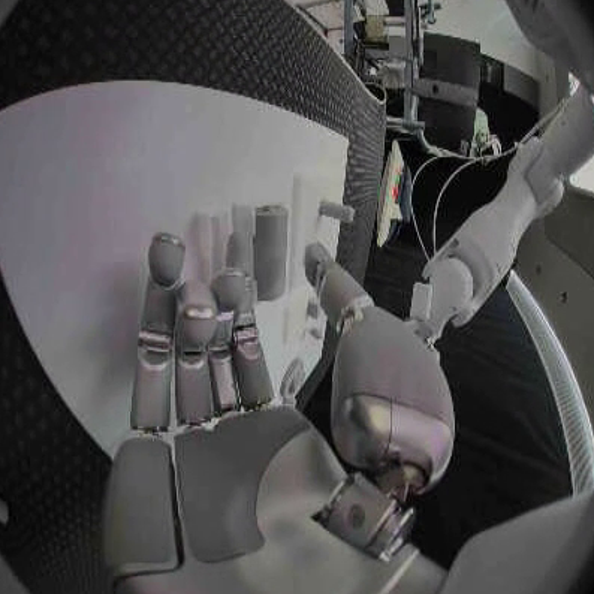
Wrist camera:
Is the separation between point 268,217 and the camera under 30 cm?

yes

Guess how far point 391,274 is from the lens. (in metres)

1.823 m

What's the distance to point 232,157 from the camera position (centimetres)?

12.2 cm

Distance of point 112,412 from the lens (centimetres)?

8.8 cm

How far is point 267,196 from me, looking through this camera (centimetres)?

16.3 cm

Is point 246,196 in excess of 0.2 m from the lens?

no

